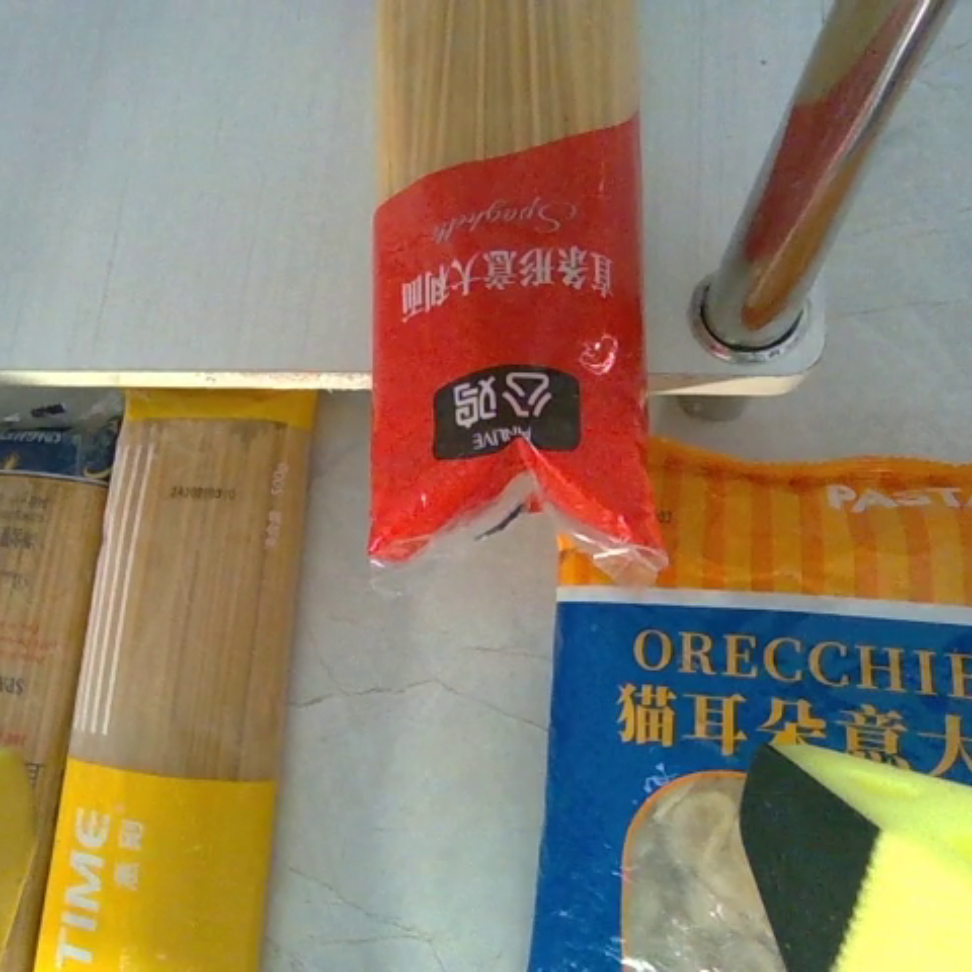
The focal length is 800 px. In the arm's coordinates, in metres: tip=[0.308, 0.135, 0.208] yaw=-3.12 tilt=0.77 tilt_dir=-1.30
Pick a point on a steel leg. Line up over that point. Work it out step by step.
Steel leg: at (802, 183)
Spot straight below the gripper: (517, 740)
Offset right in the picture ≈ 0.072 m
Offset up in the picture ≈ 0.105 m
Picture right, in the arm's axes = (cos(yaw), sin(yaw)) = (cos(-3.12), sin(-3.12)) = (-1.000, -0.022)
Picture up, in the arm's axes = (-sin(yaw), cos(yaw)) = (0.022, -1.000)
Move = offset right * picture right + offset up * picture up = 0.072 * (-1.000, -0.022) + 0.105 * (0.022, -1.000) = (-0.070, -0.107) m
Goal = tip + move = (0.308, 0.135) + (-0.070, -0.107) = (0.238, 0.028) m
Distance to move = sqrt((-0.070)^2 + (-0.107)^2) = 0.128 m
Lined up to begin with (within 0.02 m)? 0.128 >= 0.02, so no
